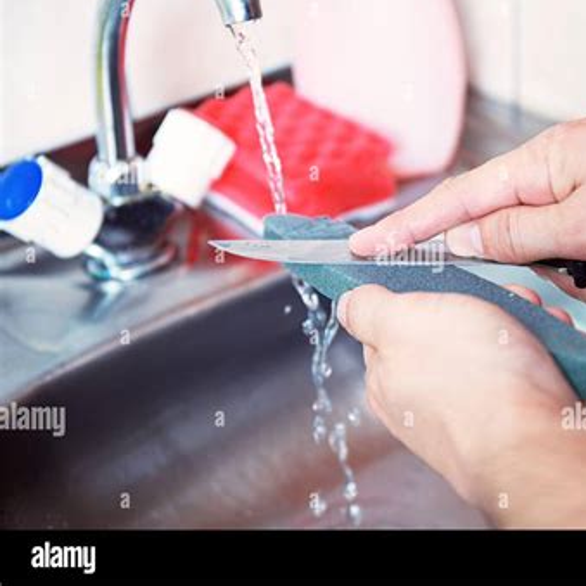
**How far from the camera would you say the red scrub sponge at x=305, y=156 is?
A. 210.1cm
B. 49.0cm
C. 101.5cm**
C

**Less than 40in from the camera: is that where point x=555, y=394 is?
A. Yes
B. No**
A

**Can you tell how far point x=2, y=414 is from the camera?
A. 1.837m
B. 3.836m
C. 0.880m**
C

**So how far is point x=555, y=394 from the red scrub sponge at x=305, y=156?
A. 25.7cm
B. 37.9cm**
B

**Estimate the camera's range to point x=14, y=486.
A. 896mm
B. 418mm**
A

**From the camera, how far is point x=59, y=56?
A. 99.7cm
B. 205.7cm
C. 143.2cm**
A

